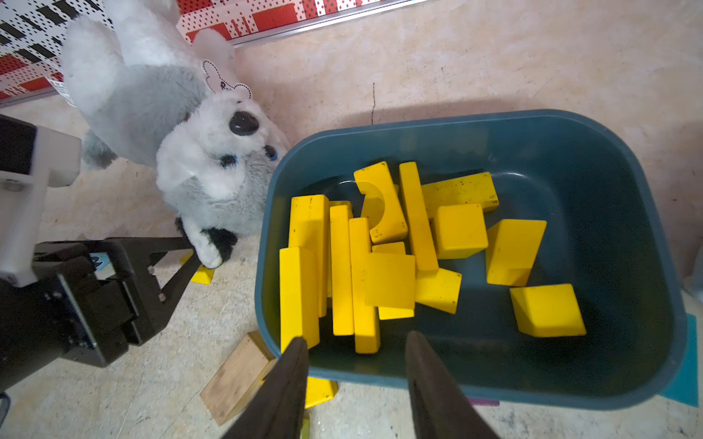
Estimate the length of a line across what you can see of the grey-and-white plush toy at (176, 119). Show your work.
Physical span ≈ 21.7 cm
Edge pixels: (68, 27), (266, 196)
Apparent span = √((266 - 68)² + (196 - 27)²) = 260 px
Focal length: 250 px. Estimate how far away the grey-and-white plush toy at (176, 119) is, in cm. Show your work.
Depth = focal length × physical span / apparent span = 250 × 21.7 / 260 = 20.9 cm
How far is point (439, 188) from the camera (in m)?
0.217
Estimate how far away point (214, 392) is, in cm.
19.8
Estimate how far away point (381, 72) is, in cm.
28.8
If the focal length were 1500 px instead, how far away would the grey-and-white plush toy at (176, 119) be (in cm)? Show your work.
Depth = focal length × physical span / apparent span = 1500 × 21.7 / 260 = 125.2 cm
